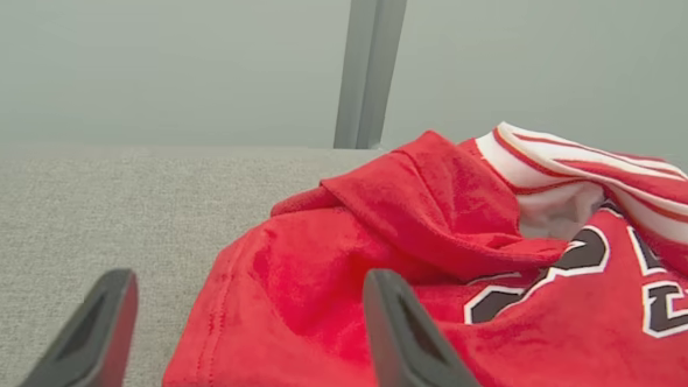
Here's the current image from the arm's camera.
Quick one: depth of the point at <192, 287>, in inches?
11
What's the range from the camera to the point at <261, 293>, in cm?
23
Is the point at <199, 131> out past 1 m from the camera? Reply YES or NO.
NO
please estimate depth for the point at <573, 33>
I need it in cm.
82
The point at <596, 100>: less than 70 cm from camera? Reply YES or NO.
NO
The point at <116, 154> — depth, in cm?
42
